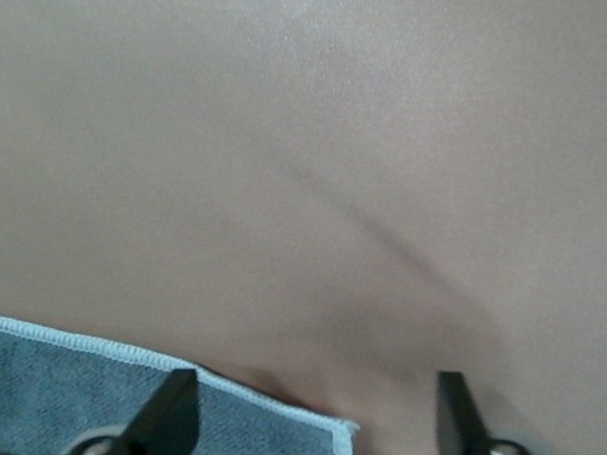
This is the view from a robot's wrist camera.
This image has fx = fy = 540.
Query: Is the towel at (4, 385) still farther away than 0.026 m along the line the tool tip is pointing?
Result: Yes
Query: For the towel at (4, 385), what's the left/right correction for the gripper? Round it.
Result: 13 cm left
